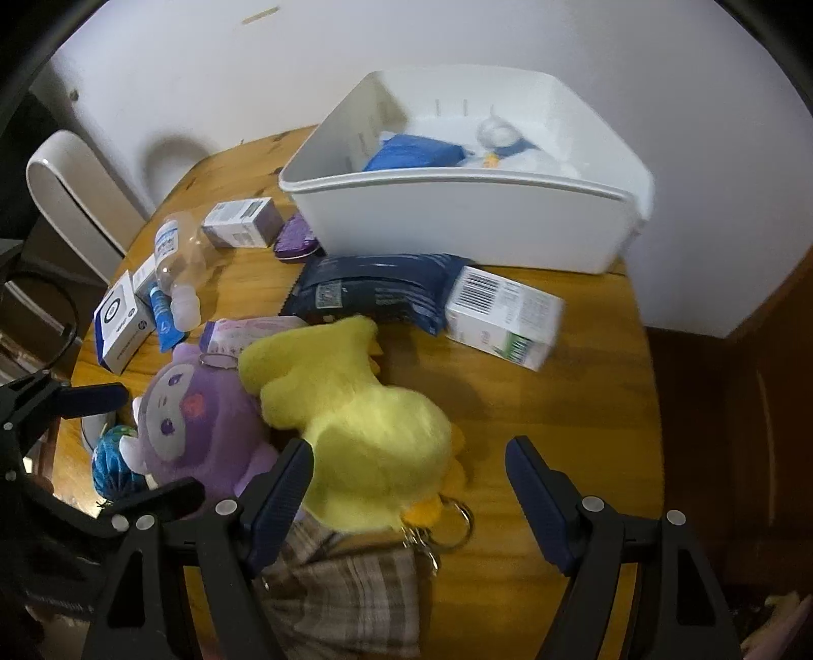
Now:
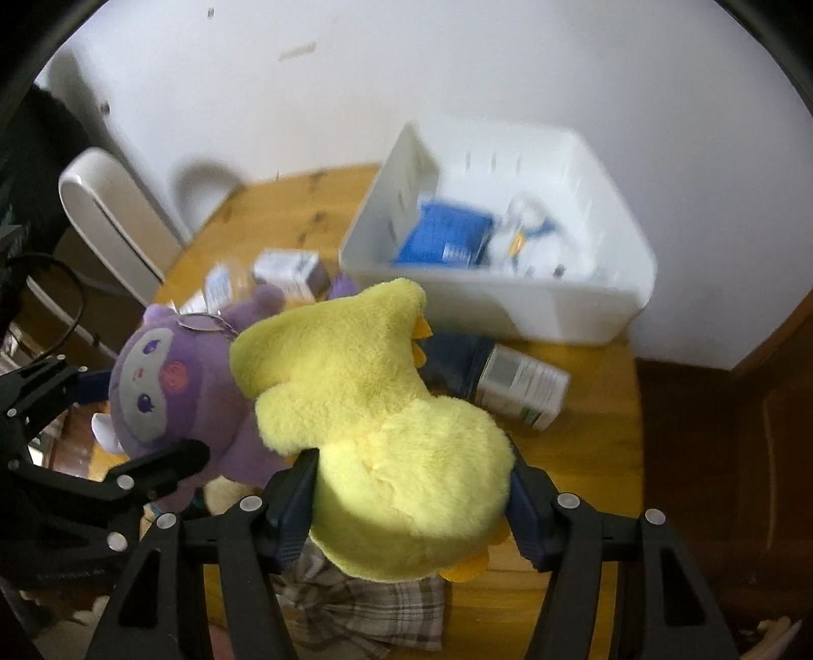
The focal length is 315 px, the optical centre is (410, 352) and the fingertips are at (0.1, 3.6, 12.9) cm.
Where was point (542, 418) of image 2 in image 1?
[532, 349]
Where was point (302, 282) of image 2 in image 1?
[251, 225]
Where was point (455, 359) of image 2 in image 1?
[421, 281]
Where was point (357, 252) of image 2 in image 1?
[304, 171]
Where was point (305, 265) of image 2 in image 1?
[256, 209]
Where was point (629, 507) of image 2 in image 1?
[645, 474]
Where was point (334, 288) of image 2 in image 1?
[287, 227]
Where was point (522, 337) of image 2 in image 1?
[499, 263]
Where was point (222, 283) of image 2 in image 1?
[170, 237]
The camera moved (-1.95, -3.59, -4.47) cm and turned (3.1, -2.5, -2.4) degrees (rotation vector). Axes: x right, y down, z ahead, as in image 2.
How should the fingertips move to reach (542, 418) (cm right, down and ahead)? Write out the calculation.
Match in image 1: (532, 349)
Lens distortion: too large to triangulate
Depth by eye ≈ 20.9 cm
Right of the camera ≈ 9.5 cm
Down from the camera ≈ 4.7 cm
Offset = (right, down, depth) − fingertips = (9.5, 4.7, 20.9) − (0.1, 3.6, 12.9) = (9.4, 1.1, 8.0) cm
Between the fingers? no
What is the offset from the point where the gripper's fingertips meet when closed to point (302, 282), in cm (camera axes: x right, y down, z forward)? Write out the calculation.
Match in image 1: (251, 225)
Lens distortion: too large to triangulate
Depth by eye ≈ 29.6 cm
Right of the camera ≈ -10.8 cm
Down from the camera ≈ -7.0 cm
Offset = (right, down, depth) − fingertips = (-10.8, -7.0, 29.6) − (0.1, 3.6, 12.9) = (-10.9, -10.6, 16.7) cm
Between the fingers? no
